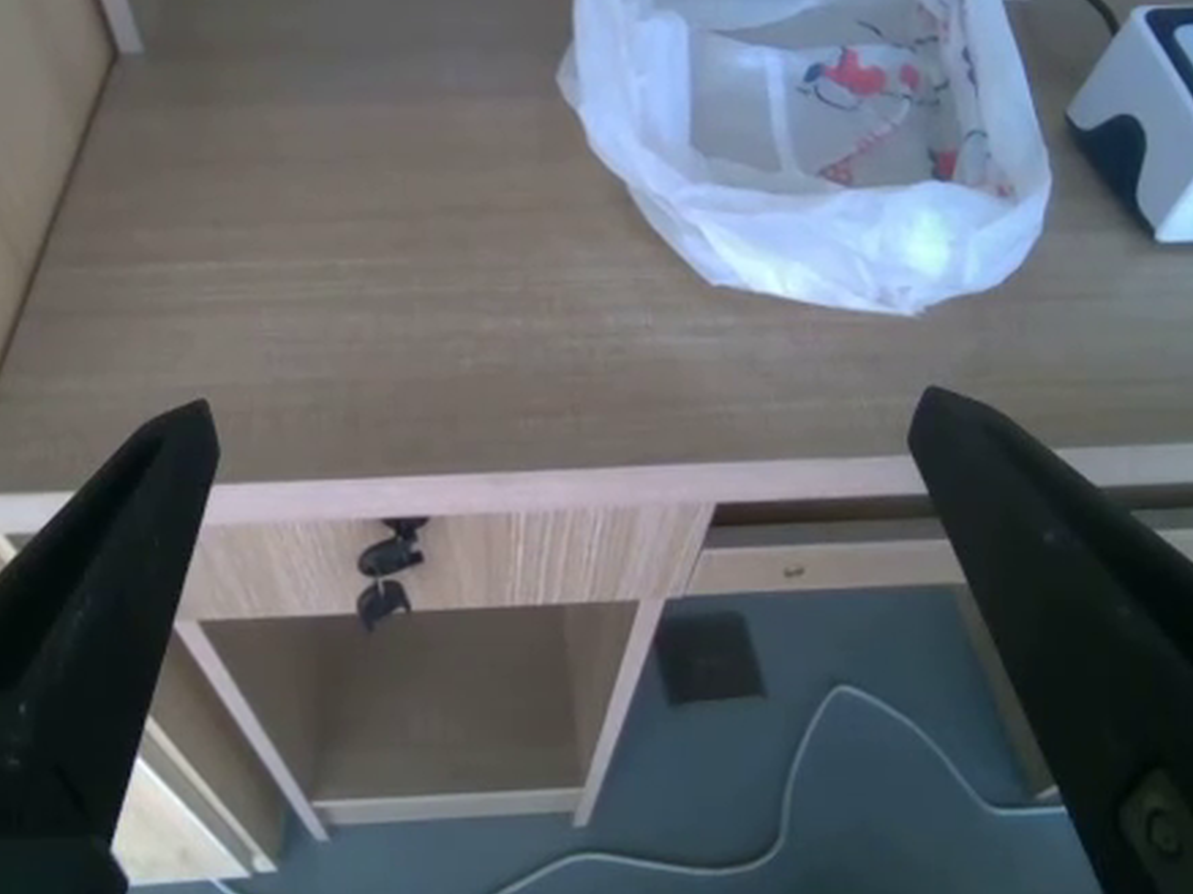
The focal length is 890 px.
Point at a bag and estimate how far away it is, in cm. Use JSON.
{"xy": [807, 121], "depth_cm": 49.2}
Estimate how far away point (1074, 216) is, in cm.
46.1
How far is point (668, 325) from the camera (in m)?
0.412
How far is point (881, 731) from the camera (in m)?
1.029
